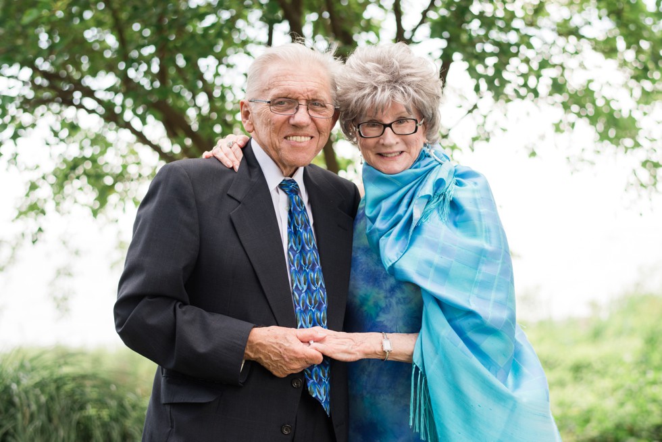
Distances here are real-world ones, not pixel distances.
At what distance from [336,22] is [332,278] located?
7.78ft

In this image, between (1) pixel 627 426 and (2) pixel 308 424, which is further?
(1) pixel 627 426

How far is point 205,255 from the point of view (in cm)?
204

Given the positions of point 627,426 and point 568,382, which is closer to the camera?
point 627,426

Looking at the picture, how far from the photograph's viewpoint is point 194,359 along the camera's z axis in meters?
1.91

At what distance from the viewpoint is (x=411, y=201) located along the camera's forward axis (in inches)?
90.1

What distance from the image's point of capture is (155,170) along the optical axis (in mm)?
4891

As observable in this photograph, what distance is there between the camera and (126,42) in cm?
391

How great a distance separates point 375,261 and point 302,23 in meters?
2.47

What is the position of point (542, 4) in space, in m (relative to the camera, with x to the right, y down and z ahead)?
(1.41, -1.44, 4.15)

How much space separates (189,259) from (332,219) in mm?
633

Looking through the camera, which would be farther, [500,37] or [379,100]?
[500,37]

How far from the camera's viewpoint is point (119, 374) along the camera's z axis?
5039 millimetres

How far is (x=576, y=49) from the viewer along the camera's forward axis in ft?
13.3

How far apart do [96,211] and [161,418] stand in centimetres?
248

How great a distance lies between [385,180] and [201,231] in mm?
715

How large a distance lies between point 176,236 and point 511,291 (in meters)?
1.13

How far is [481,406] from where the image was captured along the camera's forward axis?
205 cm

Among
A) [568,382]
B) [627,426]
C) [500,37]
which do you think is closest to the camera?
[500,37]

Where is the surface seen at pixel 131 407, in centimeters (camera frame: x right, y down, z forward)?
(-139, 129, 432)

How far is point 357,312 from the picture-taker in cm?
237

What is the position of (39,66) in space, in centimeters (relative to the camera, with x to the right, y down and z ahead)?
(-190, -100, 405)

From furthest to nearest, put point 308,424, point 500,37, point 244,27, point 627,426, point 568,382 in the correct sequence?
point 568,382
point 627,426
point 244,27
point 500,37
point 308,424
